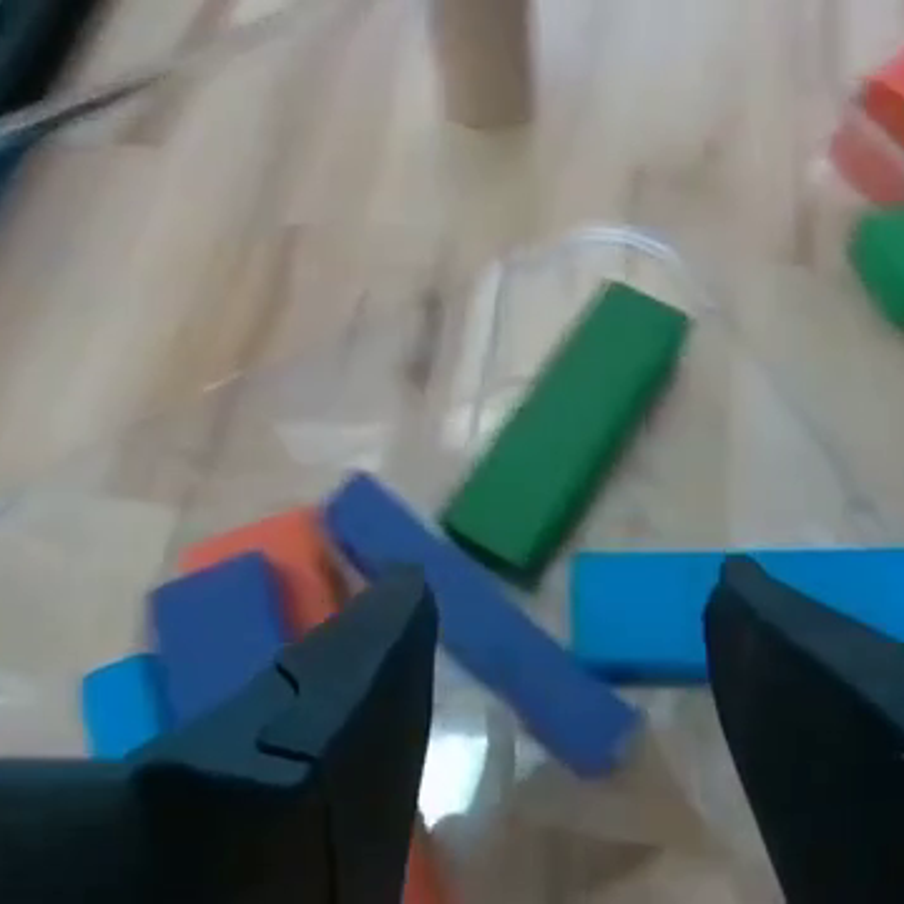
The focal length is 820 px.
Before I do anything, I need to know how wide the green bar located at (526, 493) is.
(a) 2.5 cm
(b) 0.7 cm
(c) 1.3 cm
(a)
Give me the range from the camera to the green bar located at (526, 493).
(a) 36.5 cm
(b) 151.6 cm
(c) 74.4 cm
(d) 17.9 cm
(d)
